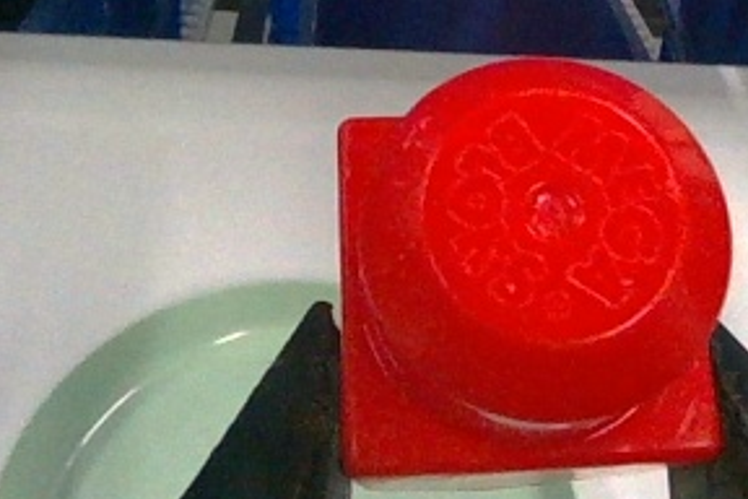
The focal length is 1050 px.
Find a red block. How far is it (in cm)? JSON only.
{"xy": [528, 268], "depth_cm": 7.4}
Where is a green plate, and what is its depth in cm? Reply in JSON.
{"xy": [120, 495], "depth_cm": 32.9}
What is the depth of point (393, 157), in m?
0.083
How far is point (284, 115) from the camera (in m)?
0.489
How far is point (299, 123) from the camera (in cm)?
48.5
